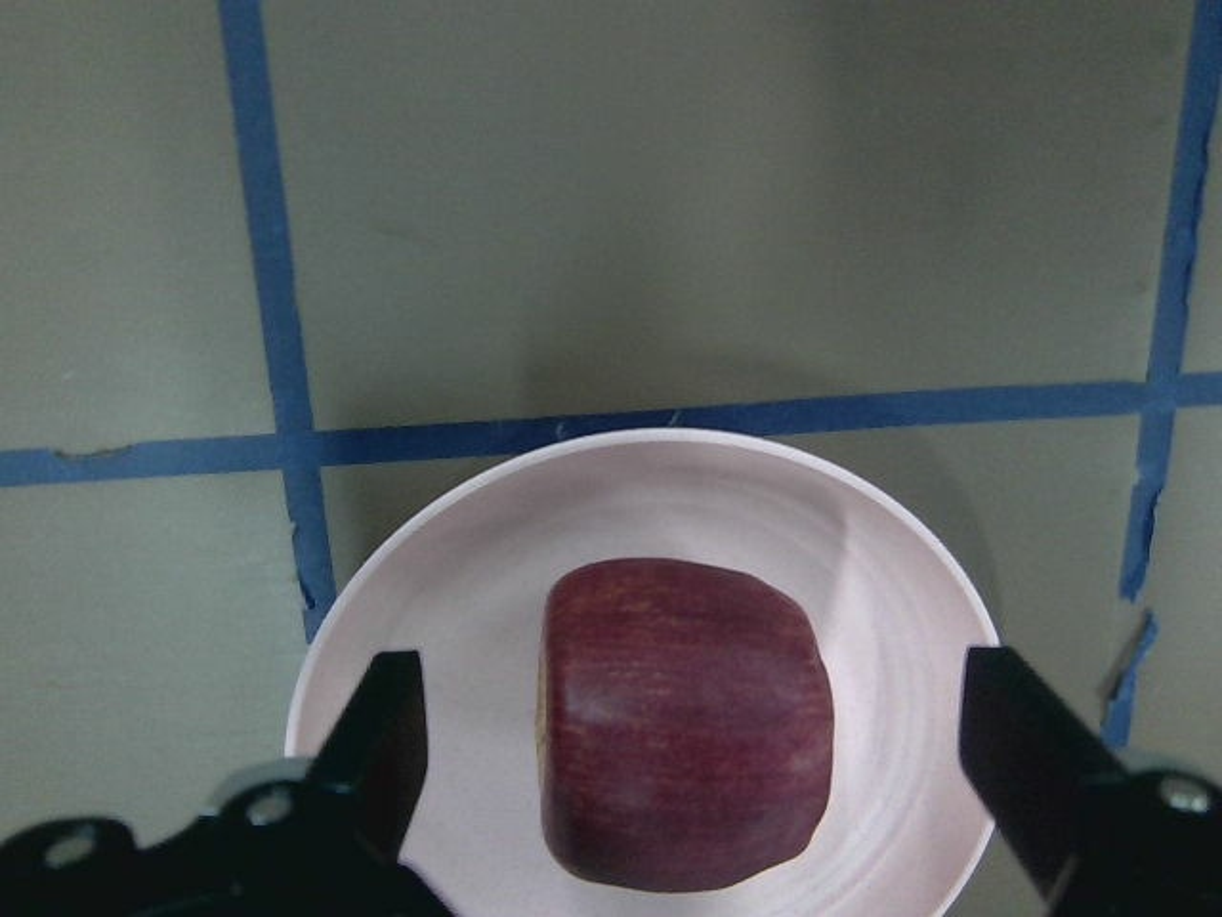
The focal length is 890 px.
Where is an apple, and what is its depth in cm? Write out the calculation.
Location: (688, 726)
Edge pixels: (545, 723), (834, 726)
Size in the image = √((834 - 545)² + (726 - 723)²) = 289 px
Real size ≈ 6.2 cm
Distance from the camera = focal length · real size / size in the image = 890 · 6.2 / 289 = 19.1 cm
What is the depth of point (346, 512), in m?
0.245
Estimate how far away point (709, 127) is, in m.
0.223
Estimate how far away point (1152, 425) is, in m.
0.253
